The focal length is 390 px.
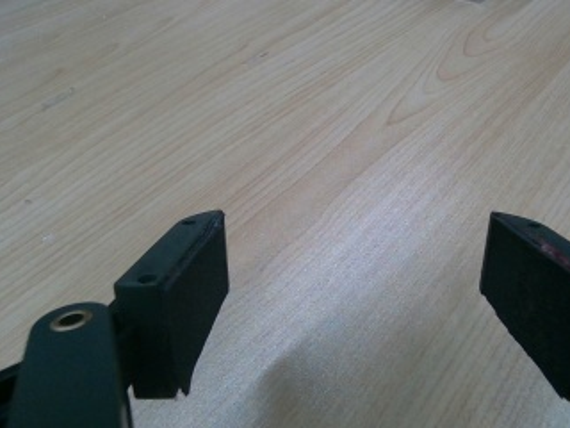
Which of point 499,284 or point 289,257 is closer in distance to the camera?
point 499,284

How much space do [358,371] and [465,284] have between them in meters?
0.046

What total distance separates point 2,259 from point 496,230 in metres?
0.183

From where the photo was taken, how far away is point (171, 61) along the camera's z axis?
259 mm

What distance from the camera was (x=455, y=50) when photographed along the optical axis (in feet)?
0.707

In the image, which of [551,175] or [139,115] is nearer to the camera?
[551,175]

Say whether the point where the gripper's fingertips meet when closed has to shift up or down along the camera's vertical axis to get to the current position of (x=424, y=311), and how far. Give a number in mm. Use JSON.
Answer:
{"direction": "down", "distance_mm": 24}

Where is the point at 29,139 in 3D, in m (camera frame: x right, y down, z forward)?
(-0.139, -0.040, 0.223)

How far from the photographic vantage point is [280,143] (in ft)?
0.610

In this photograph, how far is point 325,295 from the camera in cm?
13.0

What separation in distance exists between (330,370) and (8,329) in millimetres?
115

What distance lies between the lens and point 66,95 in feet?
0.819

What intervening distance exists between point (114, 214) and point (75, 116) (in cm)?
9.3

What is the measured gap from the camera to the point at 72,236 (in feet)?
0.553

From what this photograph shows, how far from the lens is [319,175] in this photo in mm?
167

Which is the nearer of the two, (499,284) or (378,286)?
(499,284)

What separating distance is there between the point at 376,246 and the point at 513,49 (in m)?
0.158

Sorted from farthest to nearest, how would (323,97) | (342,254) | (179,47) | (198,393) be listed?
(179,47)
(323,97)
(342,254)
(198,393)

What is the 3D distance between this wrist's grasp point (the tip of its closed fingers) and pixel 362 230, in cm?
3.4

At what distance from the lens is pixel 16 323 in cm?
14.5

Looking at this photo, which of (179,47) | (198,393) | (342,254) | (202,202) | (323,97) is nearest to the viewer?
(198,393)

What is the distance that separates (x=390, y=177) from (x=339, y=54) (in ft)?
0.362

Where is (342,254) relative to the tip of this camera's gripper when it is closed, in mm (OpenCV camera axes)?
(1, 7, 27)

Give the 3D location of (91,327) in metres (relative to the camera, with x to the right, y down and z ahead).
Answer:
(-0.031, 0.018, 0.065)

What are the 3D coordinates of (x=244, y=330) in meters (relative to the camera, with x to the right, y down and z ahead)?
(-0.013, 0.038, 0.127)

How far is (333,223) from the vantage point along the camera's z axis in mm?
149

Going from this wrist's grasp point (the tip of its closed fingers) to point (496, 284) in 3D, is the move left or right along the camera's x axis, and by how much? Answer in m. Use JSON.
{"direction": "right", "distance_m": 0.031}
